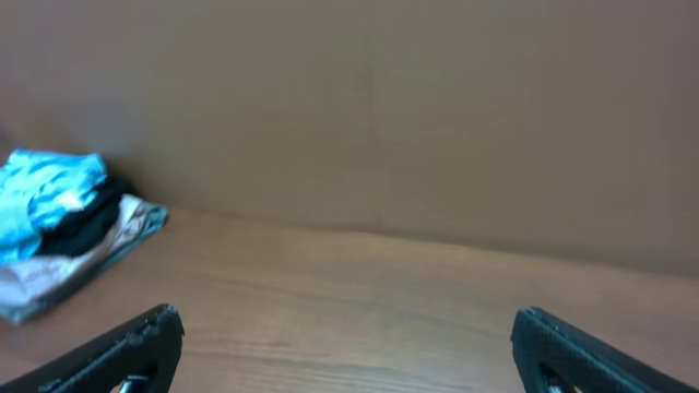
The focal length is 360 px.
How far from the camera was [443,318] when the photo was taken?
1.771ft

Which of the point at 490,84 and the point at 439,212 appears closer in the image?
the point at 490,84

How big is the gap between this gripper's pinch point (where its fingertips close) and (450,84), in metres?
0.456

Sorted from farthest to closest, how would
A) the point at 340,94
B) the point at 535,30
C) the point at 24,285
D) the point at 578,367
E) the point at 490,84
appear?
the point at 24,285, the point at 340,94, the point at 490,84, the point at 535,30, the point at 578,367

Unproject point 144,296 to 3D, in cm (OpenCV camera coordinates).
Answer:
(-35.5, 17.9, 61.9)

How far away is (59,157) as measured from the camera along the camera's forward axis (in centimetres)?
69.8

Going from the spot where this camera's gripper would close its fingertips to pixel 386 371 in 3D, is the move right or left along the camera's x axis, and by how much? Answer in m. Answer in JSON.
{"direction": "right", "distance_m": 0.054}

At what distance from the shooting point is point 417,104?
51.5 cm

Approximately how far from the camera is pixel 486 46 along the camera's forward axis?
1.460 feet

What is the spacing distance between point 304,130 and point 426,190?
0.758 feet

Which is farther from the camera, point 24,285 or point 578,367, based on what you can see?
point 24,285

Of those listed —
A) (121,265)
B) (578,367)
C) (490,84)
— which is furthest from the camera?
(121,265)

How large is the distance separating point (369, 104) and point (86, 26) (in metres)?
0.465

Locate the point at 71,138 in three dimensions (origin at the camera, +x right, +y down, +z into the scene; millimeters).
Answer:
(-584, -121, 745)

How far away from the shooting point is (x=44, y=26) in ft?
1.891

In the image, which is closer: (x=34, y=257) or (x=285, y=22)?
(x=285, y=22)

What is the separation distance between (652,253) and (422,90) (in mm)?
476

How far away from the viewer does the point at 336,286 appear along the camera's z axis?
604 millimetres

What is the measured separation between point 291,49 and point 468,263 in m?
0.455

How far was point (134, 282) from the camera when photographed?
646 millimetres

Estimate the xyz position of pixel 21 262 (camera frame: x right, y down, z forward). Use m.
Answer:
(-0.532, 0.111, 0.574)

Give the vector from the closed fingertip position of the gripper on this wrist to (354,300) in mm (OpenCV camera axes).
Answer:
(13, 138, 484)

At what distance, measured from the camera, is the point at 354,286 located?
60.1cm

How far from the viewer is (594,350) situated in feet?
0.220

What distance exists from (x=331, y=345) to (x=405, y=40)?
1.434 feet

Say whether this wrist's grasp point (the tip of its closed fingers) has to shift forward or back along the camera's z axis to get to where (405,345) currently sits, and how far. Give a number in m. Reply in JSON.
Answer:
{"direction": "forward", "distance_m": 0.414}

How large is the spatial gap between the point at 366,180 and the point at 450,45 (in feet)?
0.852
